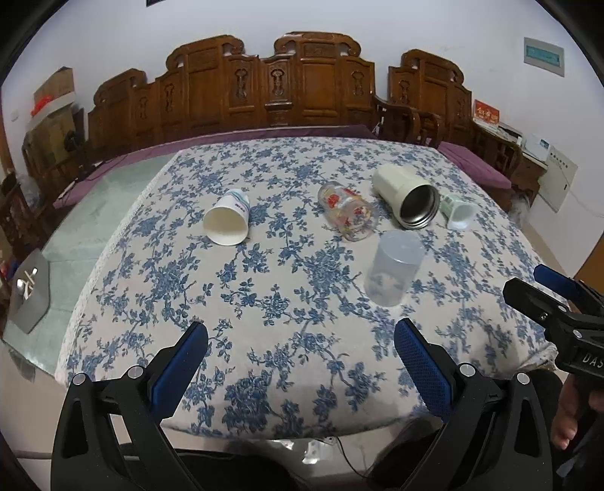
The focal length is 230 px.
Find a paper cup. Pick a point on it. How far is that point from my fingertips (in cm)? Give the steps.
Where the fingertips would meet: at (301, 317), depth ≈ 13.1 cm
Paper cup: at (225, 222), depth ≈ 32.8 cm
Ahead = object depth − fingertip depth = 32.8 − 13.1 = 19.7 cm
Right of the fingertips ≈ -11.2 cm
Down from the fingertips ≈ -8.5 cm
Straight-line distance = √(ahead² + right² + down²) = √(19.7² + (-11.2)² + (-8.5)²) = 24.2 cm
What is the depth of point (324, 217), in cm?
40.4
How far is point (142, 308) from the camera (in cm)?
26.4
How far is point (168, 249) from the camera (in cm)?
34.5
